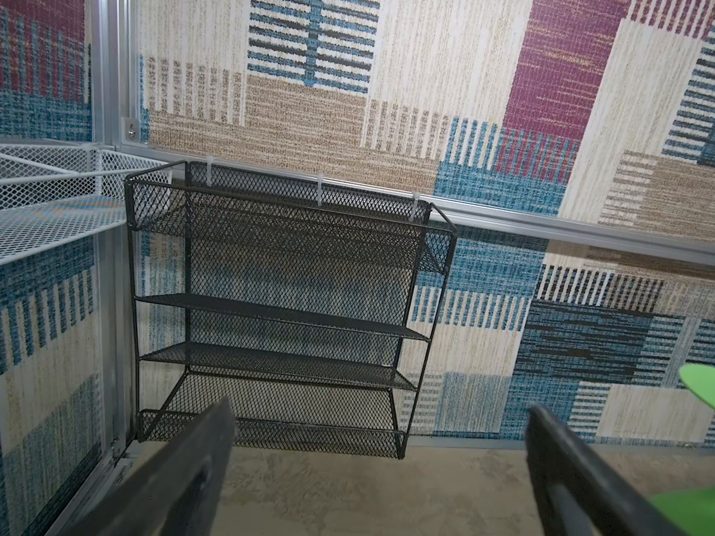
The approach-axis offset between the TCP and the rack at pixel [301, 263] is 14.3 inches.
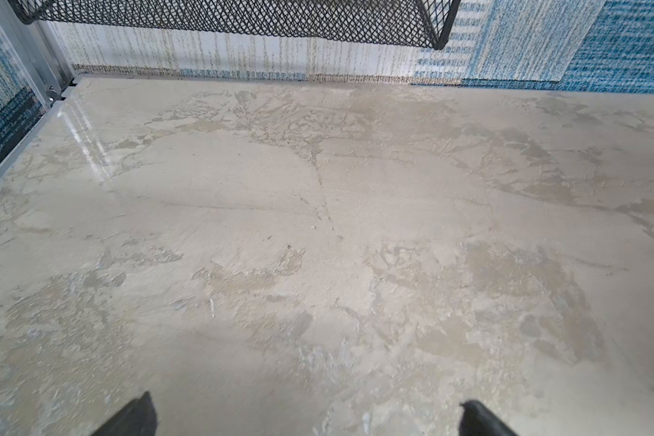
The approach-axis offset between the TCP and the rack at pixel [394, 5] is 12.1 inches.
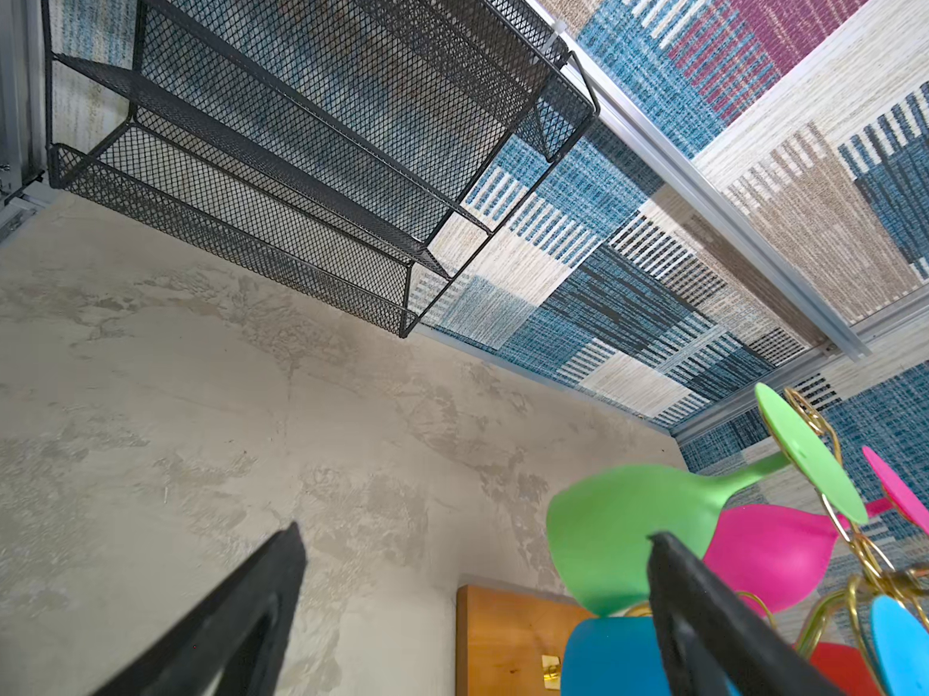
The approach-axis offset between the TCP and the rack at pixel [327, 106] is 16.1 inches.
